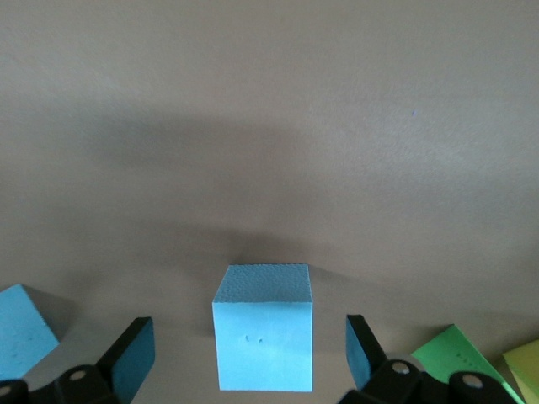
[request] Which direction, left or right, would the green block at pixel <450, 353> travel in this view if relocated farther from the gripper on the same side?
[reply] right
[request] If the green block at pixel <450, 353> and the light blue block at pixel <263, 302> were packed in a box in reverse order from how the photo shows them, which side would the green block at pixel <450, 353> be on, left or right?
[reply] left
